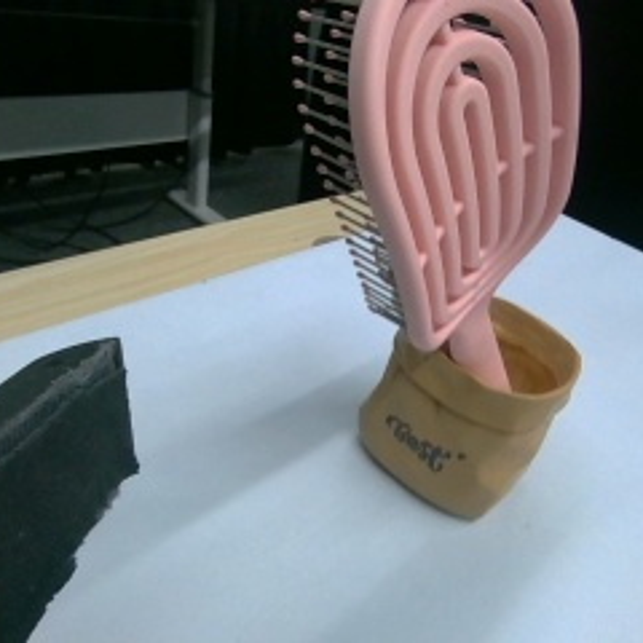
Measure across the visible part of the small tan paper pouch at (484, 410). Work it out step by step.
True span ~ 7.2 cm
Endpoints: (391, 356), (539, 443)
Span in pixels = sqrt((539 - 391)**2 + (443 - 356)**2) = 172 px
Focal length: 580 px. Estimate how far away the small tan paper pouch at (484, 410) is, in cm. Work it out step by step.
Depth = focal length * true span / span in pixels = 580 * 7.2 / 172 = 24.3 cm
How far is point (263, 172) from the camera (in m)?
2.28
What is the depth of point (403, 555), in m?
0.24
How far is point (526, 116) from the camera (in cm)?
15.5
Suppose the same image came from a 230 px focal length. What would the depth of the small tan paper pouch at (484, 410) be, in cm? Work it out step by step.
Depth = focal length * true span / span in pixels = 230 * 7.2 / 172 = 9.6 cm
